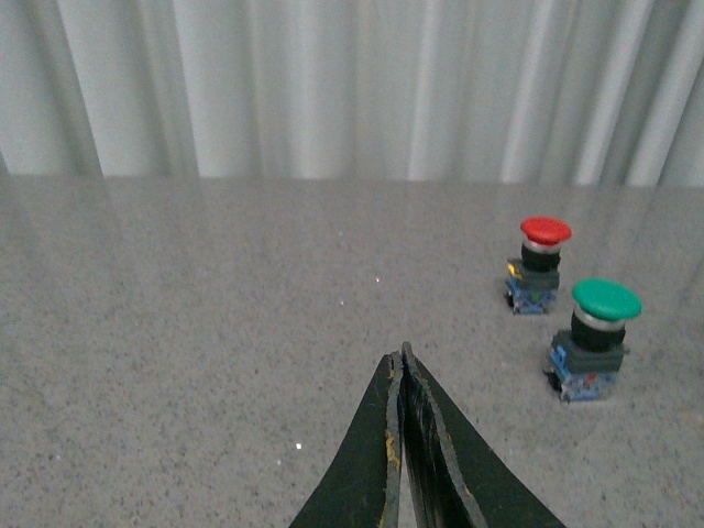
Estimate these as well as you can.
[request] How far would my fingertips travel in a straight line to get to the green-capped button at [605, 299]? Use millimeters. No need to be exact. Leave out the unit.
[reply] 212
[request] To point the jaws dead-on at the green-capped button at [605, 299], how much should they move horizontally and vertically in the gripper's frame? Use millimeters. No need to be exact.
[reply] right by 142, down by 75
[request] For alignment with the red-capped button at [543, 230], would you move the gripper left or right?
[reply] right
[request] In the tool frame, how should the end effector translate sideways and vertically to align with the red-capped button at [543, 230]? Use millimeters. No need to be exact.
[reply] right by 138, down by 71
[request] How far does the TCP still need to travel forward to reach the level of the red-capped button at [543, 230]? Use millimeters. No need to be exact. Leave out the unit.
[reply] 227
